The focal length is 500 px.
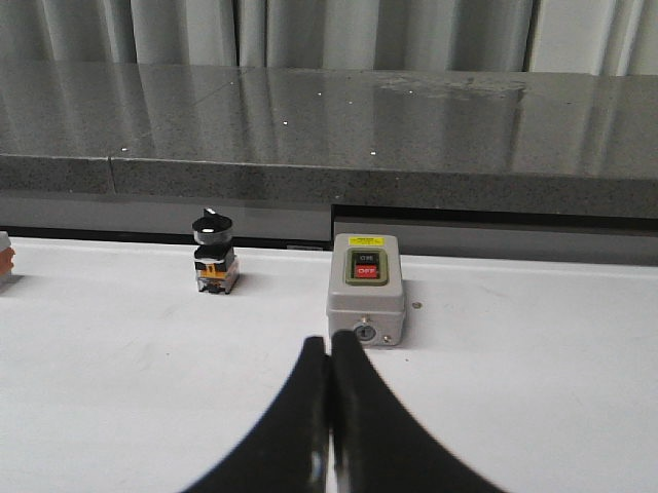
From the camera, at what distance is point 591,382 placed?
14.36 inches

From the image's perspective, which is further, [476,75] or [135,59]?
[135,59]

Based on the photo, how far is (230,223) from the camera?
1.476 ft

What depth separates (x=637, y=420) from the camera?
1.092ft

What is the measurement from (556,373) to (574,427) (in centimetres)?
5.2

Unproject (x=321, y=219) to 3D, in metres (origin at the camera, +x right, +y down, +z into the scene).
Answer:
(-0.005, -0.016, 0.533)

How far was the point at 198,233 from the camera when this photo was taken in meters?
0.437

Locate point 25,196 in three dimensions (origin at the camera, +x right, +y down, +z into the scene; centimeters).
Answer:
(-32.0, -4.0, 54.4)

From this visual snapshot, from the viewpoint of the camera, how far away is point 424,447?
70 millimetres

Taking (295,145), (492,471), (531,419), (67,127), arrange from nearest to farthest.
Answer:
(492,471) < (531,419) < (295,145) < (67,127)

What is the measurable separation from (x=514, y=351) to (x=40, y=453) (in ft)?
1.087

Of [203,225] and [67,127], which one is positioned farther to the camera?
[67,127]

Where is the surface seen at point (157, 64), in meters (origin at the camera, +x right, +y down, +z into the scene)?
(-0.362, -0.368, 1.099)

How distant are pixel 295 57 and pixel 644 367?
937mm

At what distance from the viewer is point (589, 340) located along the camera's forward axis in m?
0.407

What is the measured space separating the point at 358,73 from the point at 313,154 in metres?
0.542

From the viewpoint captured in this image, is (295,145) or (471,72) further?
(471,72)

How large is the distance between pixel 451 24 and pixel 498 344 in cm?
83.9

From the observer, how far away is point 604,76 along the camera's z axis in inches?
39.60

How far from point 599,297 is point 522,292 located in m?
0.068

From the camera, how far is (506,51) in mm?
1069

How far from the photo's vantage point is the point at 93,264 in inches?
20.04

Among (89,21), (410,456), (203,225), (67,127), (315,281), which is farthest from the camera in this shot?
(89,21)
